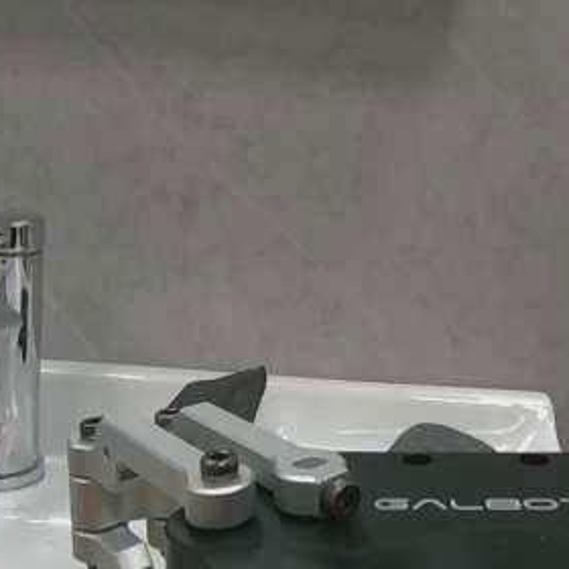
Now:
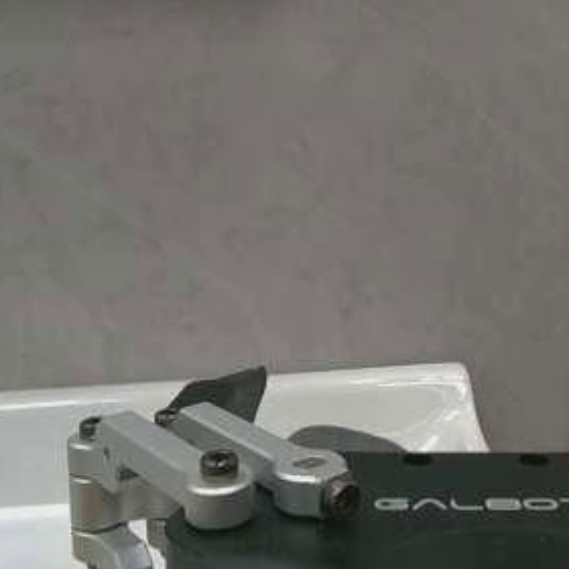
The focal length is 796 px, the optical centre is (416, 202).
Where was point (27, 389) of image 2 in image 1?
[193, 369]
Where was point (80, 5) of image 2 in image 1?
[280, 71]
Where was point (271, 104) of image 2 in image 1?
[416, 163]
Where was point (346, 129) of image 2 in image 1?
[473, 189]
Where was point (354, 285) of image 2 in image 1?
[464, 317]
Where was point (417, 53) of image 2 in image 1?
[536, 135]
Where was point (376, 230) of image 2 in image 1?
[487, 274]
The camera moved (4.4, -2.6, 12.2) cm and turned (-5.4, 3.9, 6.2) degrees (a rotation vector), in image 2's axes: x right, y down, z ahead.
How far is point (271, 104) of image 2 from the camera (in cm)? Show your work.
Same point in image 1: (416, 163)
Lens distortion: small
Without the rotation = (416, 163) rotated by (5.4, -3.9, -6.2) degrees = (353, 90)
Disparity in x = 353 - 271 = 82 px
Pixels from centre = 353 - 416 = -63 px
Depth = (focal length × move right - pixels from centre × move ahead) / disparity = (796 × 4.4 - (-63) × 12.2) / 82 = (3502.4 - (-768.6)) / 82 = 4271 / 82 = 52.1 cm
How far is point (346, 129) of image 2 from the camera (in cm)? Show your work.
Same point in image 1: (473, 189)
Lens distortion: small
Without the rotation = (473, 189) rotated by (5.4, -3.9, -6.2) degrees = (413, 111)
Disparity in x = 413 - 346 = 67 px
Pixels from centre = 413 - 416 = -3 px
Depth = (focal length × move right - pixels from centre × move ahead) / disparity = (796 × 4.4 - (-3) × 12.2) / 67 = (3502.4 - (-36.6)) / 67 = 3539 / 67 = 52.8 cm
